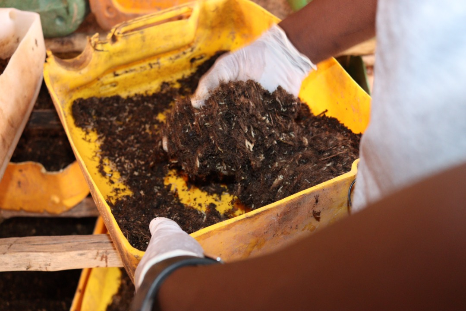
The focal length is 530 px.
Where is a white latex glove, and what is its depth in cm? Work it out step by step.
Pixel: (259, 65)
Endpoints: (199, 80), (304, 55)
Size in the image = √((304 − 199)² + (80 − 55)²) = 108 px
Real size ≈ 12.5 cm
Distance from the camera = focal length × real size / size in the image = 530 × 12.5 / 108 = 61.3 cm
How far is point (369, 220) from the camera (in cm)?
32.0
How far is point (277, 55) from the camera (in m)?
0.61
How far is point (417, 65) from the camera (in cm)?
38.1
